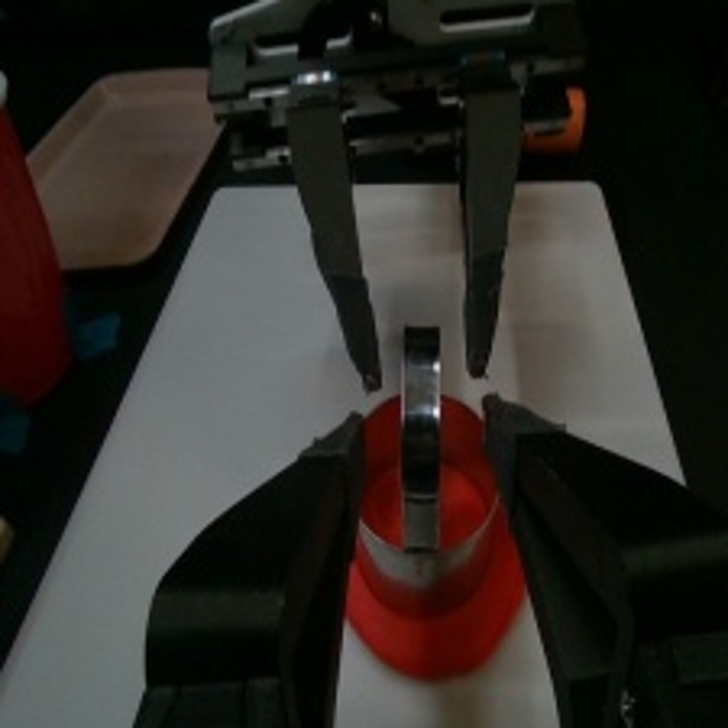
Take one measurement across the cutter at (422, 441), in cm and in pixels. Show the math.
Actual size: about 1.0 cm
Edges: (402, 441), (438, 441)
Apparent size = 438 - 402 = 36 px
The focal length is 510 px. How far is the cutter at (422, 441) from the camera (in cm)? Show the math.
Distance from the camera = focal length * actual size / apparent size = 510 * 1.0 / 36 = 14.2 cm
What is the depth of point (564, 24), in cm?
16.6
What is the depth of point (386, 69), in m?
0.166
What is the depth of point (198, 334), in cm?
27.8
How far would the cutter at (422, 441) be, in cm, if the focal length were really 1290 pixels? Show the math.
Distance from the camera = focal length * actual size / apparent size = 1290 * 1.0 / 36 = 35.8 cm
